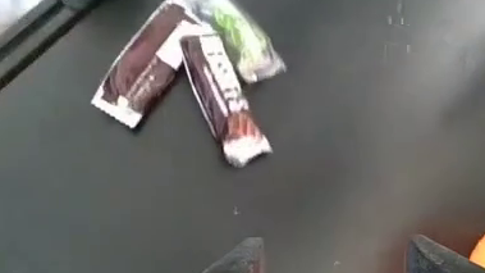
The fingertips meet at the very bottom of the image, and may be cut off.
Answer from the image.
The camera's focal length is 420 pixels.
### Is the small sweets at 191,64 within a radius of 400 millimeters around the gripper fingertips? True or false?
true

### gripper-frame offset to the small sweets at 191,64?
left 72 millimeters; up 39 millimeters; forward 163 millimeters

